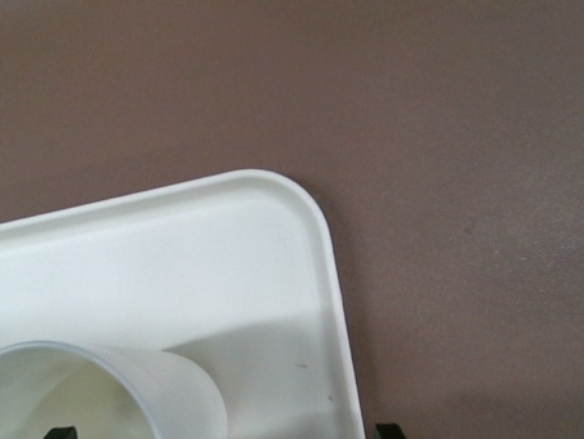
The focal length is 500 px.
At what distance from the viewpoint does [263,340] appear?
0.197 meters

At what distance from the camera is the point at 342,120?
210 mm

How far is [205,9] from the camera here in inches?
9.01

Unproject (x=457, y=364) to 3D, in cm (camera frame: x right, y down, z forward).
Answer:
(6.1, 5.4, 18.7)

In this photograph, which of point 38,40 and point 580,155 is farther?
point 38,40

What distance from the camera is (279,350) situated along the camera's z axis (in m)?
0.195

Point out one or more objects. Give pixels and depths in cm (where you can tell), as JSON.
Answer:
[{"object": "cup", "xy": [138, 417]}, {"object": "tray", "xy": [228, 248], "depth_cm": 20.5}]

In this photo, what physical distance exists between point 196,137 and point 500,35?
0.130m

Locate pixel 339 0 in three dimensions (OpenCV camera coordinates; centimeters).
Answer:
(2.0, -9.3, 21.9)

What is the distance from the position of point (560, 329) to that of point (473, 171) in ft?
0.217

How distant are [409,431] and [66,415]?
12.9 centimetres

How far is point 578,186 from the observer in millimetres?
192

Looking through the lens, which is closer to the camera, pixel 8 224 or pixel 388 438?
pixel 388 438

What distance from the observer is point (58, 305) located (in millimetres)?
213

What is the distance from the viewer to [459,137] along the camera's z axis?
7.94 inches

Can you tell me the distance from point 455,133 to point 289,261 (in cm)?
8.2

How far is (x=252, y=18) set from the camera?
22.5 cm

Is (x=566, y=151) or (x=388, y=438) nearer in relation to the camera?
(x=388, y=438)
